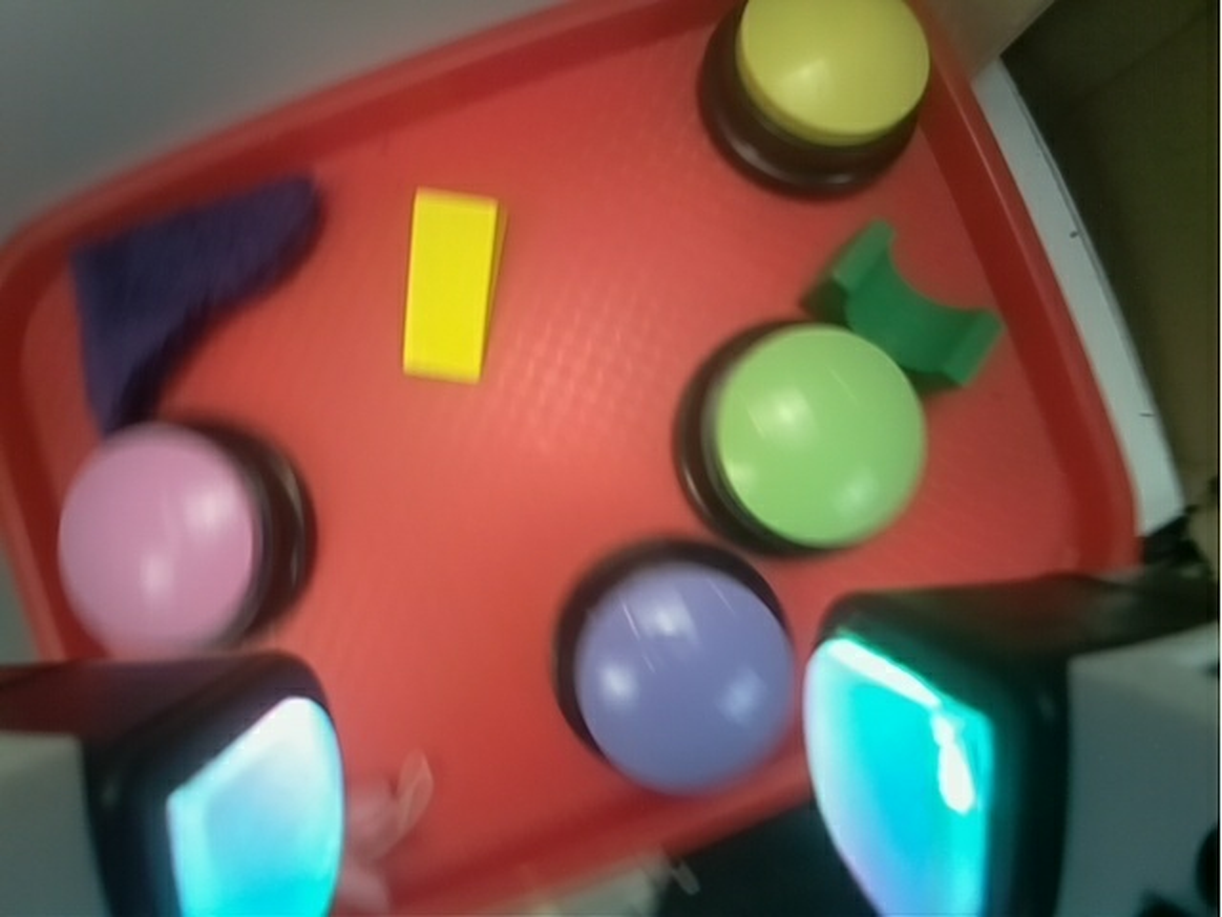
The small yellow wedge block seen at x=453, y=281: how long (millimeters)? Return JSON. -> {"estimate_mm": 64}
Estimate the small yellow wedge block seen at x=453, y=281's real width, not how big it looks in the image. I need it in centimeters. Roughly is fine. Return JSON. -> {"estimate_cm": 3}
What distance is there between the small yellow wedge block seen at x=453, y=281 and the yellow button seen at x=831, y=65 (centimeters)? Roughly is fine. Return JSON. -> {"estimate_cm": 15}
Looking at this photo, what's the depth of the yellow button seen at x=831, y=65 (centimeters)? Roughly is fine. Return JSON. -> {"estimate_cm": 21}
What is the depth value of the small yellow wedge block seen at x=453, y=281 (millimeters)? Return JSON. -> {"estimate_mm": 221}
